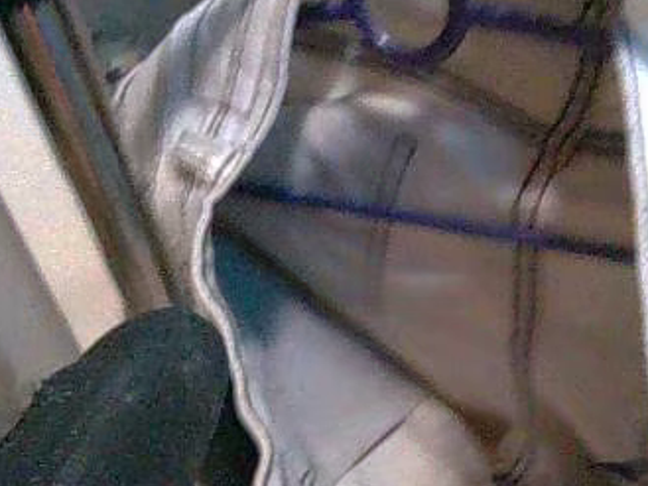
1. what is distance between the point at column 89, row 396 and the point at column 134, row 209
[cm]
Approximately 17.0 centimetres
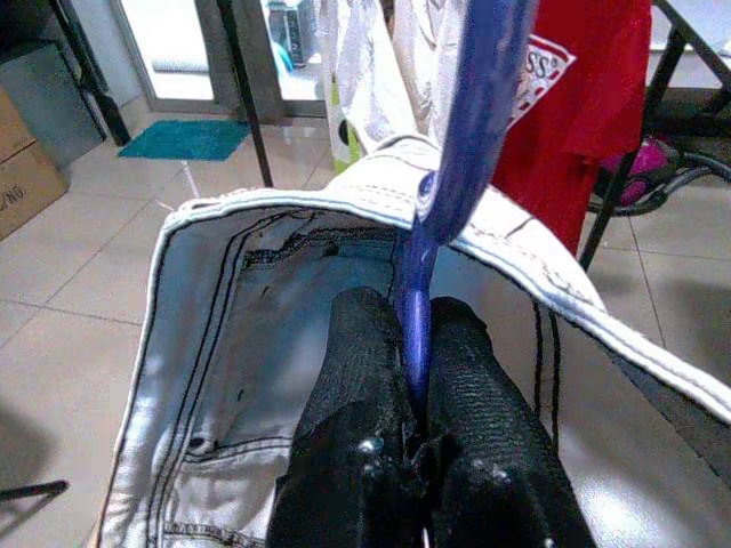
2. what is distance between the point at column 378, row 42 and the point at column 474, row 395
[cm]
Approximately 79.5 centimetres
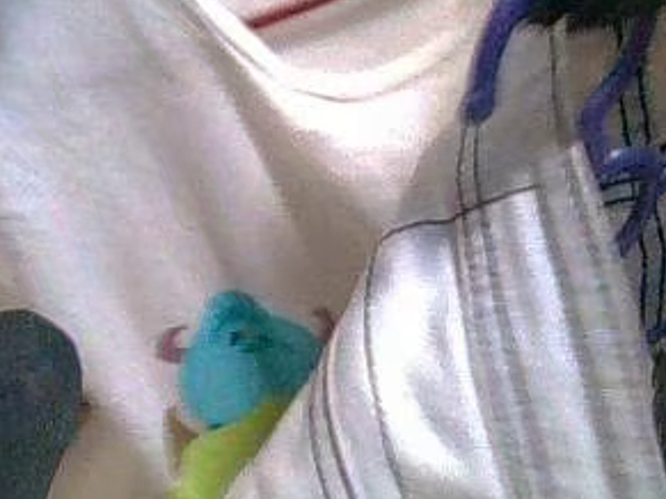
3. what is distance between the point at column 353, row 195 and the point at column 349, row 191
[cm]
Approximately 0.3 centimetres
